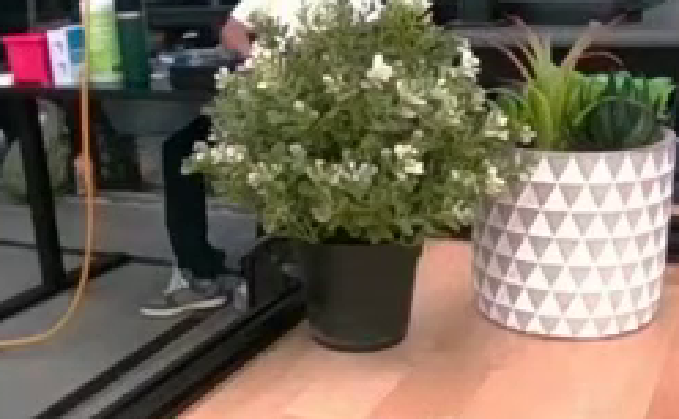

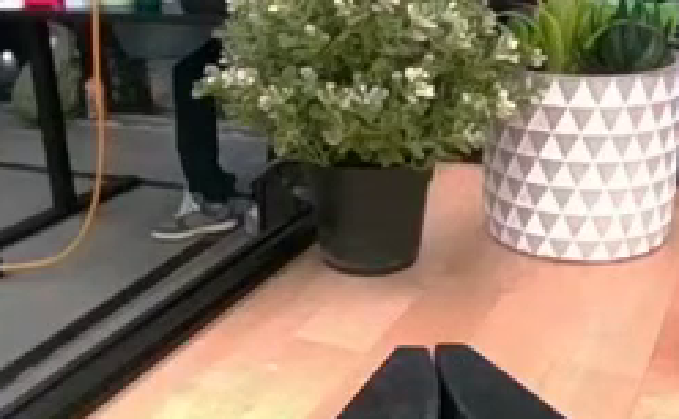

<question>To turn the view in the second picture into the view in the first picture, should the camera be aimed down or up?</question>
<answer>up</answer>
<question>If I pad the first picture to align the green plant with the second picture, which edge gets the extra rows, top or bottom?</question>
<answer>bottom</answer>
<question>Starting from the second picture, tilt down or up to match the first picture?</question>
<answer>up</answer>
